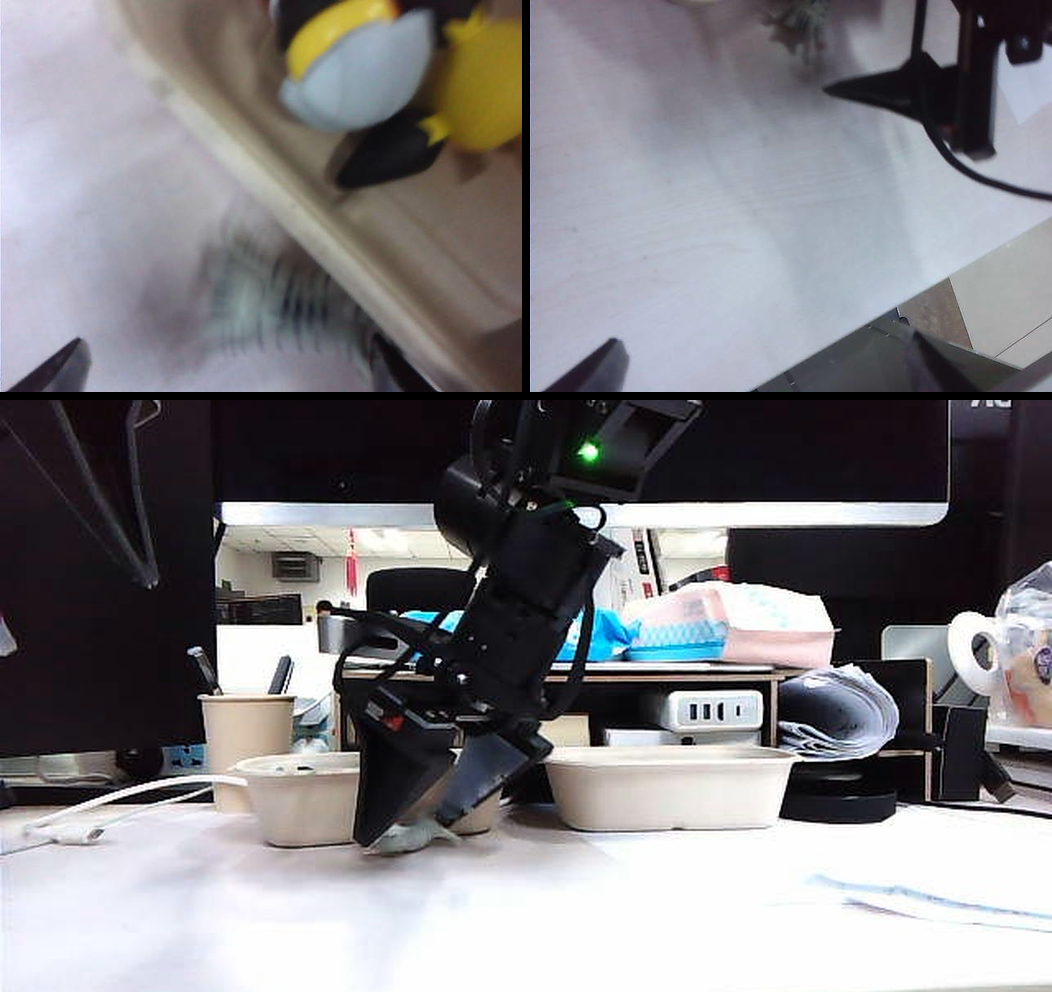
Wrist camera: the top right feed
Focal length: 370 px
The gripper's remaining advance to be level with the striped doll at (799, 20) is 20 centimeters.
